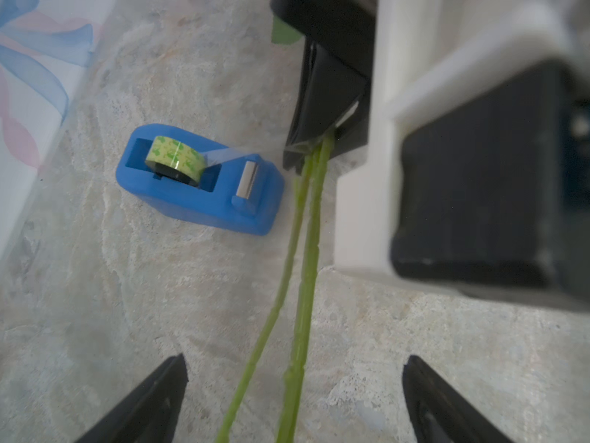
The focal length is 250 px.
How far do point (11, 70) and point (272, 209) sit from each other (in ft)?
1.051

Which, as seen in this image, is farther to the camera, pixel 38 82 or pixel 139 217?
pixel 38 82

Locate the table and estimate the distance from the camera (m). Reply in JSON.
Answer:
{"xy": [98, 306], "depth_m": 0.212}

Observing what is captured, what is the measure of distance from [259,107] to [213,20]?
12.8cm

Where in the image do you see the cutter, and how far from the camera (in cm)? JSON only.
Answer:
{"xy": [248, 179], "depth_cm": 16.7}

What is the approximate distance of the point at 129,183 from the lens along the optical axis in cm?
17.9

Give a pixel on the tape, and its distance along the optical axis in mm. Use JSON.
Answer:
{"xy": [176, 158], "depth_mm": 168}

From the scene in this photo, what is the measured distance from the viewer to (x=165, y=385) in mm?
78

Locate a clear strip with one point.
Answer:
(240, 153)

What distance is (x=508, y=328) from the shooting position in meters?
0.154

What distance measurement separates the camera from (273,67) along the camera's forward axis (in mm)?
244

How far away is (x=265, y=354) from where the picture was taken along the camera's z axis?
177 mm

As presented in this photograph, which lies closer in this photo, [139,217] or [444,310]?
[444,310]

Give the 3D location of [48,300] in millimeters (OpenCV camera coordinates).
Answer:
(-225, 68, 224)

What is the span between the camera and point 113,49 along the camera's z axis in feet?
0.980

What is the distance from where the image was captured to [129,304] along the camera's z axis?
8.15 inches

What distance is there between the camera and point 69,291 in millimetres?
222

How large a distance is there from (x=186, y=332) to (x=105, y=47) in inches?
13.08

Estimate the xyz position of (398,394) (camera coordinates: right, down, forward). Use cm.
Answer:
(6.6, 10.3, 15.6)

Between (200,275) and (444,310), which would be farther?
(200,275)

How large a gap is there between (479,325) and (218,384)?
0.181 metres
